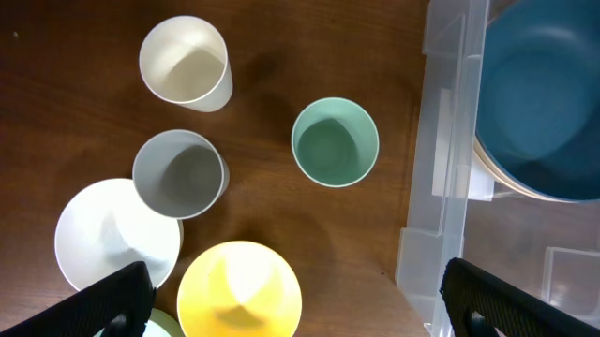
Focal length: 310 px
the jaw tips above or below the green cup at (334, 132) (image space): below
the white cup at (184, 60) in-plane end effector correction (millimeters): 123 left, 35 up
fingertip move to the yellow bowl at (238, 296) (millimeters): 69 left, 202 down, 169 forward
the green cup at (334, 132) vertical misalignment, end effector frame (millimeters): 40 down
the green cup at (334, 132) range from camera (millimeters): 337
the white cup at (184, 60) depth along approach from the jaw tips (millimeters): 266
